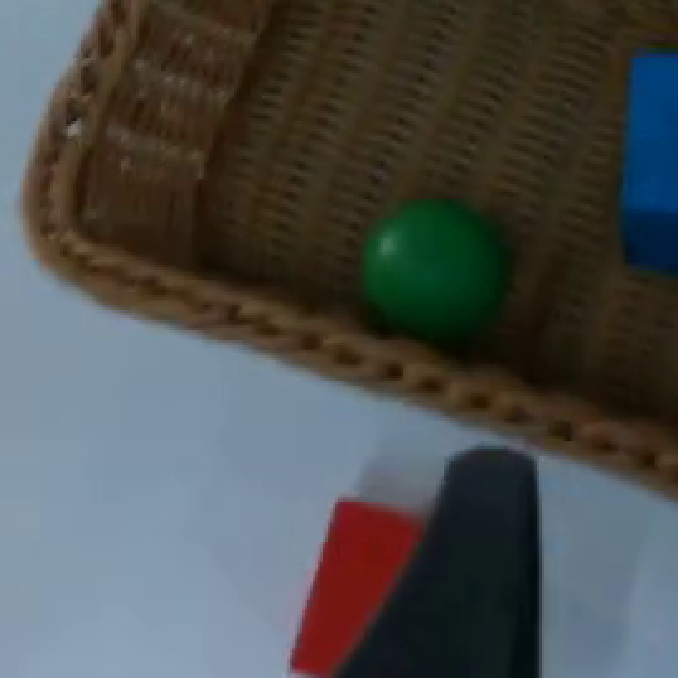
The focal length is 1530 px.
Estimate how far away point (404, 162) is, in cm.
49.3
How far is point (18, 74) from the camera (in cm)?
52.4
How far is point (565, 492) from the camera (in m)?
0.464
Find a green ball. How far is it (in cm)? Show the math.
Pixel: (437, 260)
Opposite edges: (364, 270), (507, 270)
Span in the image = 507 - 364 = 143 px
Real span: about 4.2 cm
Depth = focal length * real span / span in the image = 1530 * 4.2 / 143 = 44.9 cm
